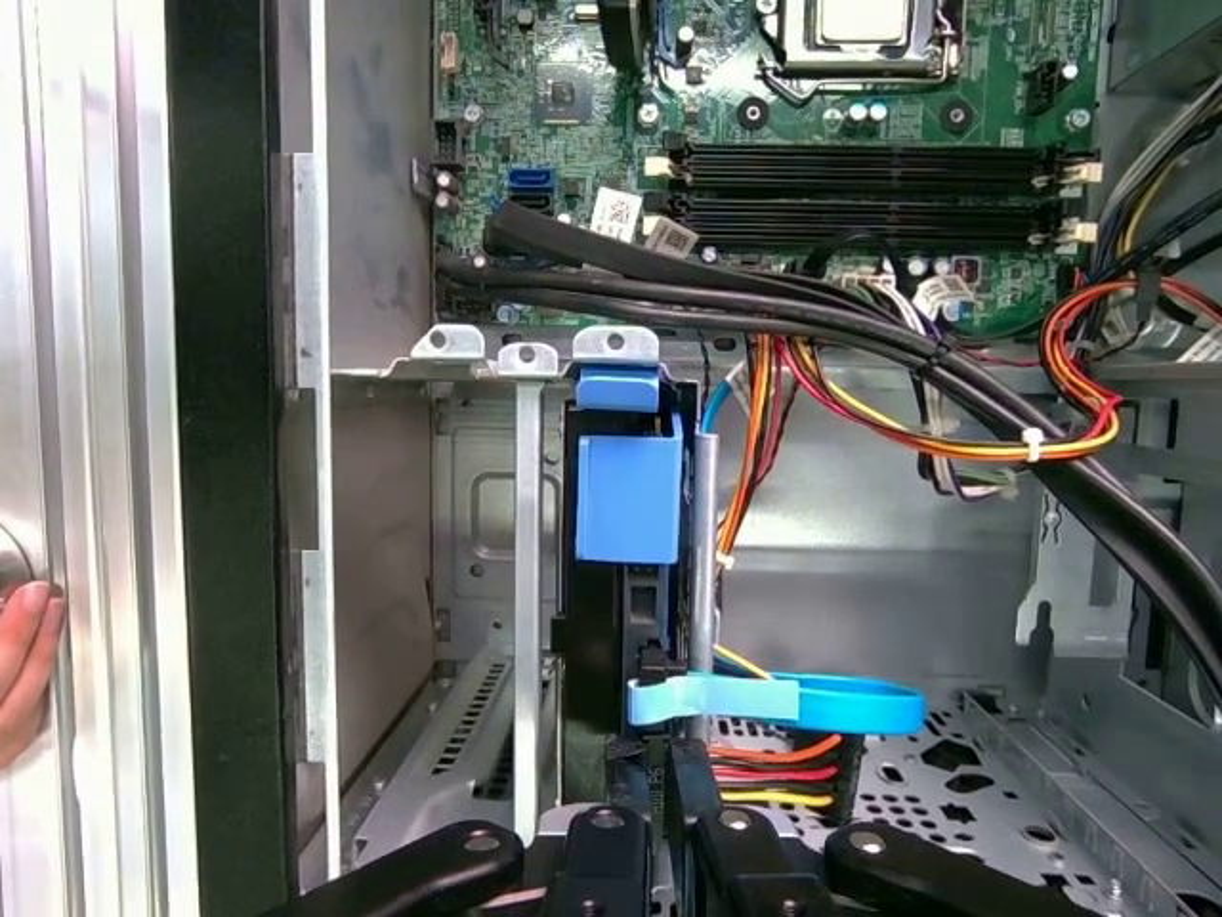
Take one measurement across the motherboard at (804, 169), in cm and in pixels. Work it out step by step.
Actual span ≈ 23.7 cm
Endpoints: (432, 169), (1098, 169)
Span in the image = 1098 - 432 = 666 px
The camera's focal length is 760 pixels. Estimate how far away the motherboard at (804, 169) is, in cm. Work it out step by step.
Distance = focal length * actual span / span in the image = 760 * 23.7 / 666 = 27.0 cm
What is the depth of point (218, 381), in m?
0.139
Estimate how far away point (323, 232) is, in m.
0.143
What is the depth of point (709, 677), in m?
0.152
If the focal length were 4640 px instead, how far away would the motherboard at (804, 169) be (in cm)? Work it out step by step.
Distance = focal length * actual span / span in the image = 4640 * 23.7 / 666 = 165.1 cm
